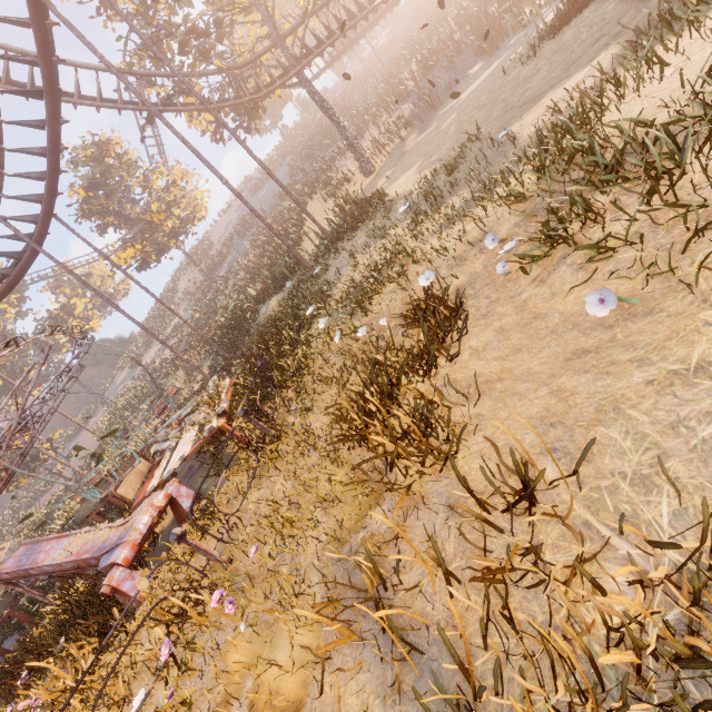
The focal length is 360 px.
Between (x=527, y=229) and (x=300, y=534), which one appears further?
(x=527, y=229)

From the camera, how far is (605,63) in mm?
5875

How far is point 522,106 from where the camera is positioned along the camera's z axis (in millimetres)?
7961

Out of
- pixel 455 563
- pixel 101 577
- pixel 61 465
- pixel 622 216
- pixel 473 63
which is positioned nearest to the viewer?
pixel 455 563

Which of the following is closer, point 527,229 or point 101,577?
point 527,229

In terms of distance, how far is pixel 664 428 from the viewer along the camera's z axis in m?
1.85

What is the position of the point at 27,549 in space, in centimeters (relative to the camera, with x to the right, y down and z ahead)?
(-635, 373, 688)

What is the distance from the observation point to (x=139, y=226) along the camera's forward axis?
50188 millimetres

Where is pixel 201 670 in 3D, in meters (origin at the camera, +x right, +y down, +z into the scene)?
(-1.32, 2.69, 3.05)

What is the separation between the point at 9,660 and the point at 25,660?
1141 millimetres

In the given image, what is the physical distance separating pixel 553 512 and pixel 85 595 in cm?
890

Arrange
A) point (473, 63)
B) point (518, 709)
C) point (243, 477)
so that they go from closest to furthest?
point (518, 709) → point (243, 477) → point (473, 63)

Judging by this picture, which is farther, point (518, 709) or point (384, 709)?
point (384, 709)

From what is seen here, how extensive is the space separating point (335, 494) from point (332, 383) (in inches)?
83.4

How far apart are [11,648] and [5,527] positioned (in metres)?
44.6

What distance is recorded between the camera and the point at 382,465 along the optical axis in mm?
3371

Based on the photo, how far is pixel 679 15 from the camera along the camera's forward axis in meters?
4.32

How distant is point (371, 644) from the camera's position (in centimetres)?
224

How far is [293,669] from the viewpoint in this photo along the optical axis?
2.47 metres

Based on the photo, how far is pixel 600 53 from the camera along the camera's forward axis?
20.9 ft

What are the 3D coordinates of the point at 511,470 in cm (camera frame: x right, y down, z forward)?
(94, 69, 216)

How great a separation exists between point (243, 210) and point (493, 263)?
198 ft

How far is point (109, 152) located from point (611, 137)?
37.9 m
